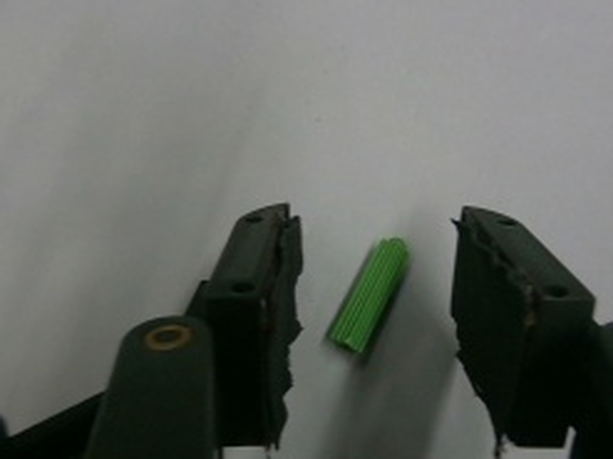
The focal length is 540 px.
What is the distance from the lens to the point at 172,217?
0.388ft

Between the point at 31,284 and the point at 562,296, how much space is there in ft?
0.329

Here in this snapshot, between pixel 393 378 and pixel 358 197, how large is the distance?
0.040 meters

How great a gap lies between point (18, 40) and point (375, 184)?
0.305 feet

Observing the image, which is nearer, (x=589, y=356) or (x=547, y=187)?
(x=589, y=356)

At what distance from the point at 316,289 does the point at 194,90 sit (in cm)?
5.6

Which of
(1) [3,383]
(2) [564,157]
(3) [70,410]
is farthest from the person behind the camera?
(2) [564,157]

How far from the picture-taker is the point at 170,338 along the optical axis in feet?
0.229

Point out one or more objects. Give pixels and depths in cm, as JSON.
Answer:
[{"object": "green wall plug", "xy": [368, 298], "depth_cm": 11.1}]

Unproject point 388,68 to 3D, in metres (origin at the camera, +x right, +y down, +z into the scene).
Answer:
(0.020, -0.040, 0.133)

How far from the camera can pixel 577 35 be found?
138 millimetres

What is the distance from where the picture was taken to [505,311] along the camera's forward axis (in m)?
0.076

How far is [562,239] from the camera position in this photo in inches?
4.70

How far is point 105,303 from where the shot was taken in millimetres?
112

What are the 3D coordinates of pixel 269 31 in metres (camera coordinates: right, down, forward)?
(-0.009, -0.050, 0.136)

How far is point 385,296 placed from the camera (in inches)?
4.41

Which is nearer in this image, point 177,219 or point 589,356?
point 589,356

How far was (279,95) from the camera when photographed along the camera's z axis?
0.425ft
